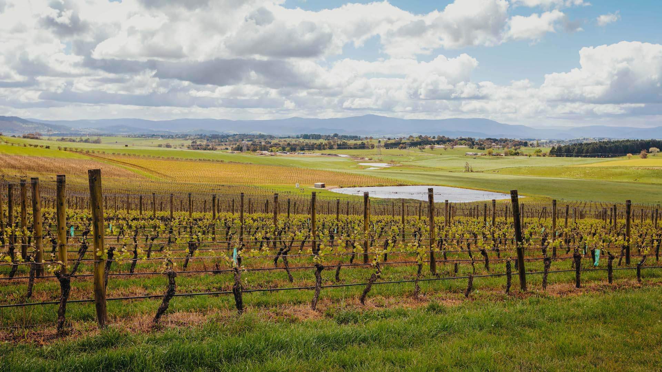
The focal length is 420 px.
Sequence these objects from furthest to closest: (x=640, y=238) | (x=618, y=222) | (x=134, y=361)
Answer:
1. (x=618, y=222)
2. (x=640, y=238)
3. (x=134, y=361)

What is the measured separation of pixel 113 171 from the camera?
194 feet

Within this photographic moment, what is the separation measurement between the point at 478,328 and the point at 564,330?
4.93 ft

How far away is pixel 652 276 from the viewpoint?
12156 millimetres

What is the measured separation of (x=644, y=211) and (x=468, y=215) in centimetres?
1445

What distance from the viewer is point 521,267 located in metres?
10.4

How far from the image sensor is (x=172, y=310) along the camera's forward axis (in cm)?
800

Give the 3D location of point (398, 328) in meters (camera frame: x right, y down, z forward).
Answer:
(1.12, 2.38, 7.02)

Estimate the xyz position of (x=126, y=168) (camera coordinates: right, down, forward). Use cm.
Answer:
(-3080, -257, 6362)

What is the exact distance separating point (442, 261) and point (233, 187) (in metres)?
41.5

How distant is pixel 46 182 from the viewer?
38.6m

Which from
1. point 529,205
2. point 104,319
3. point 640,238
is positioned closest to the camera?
point 104,319

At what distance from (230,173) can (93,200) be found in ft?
215

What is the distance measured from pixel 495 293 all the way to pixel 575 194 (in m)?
53.0

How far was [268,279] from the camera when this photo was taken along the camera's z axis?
34.5 feet

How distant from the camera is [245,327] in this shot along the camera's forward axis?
6.83m

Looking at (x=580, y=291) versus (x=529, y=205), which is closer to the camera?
(x=580, y=291)

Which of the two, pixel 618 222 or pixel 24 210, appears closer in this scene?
pixel 24 210

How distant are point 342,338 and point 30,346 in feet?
14.8

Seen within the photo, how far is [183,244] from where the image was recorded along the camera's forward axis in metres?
16.4

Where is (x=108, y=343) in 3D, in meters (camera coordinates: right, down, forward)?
(-3.27, 2.31, 6.19)

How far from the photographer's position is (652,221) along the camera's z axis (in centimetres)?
2791

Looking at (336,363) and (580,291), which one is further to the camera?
(580,291)
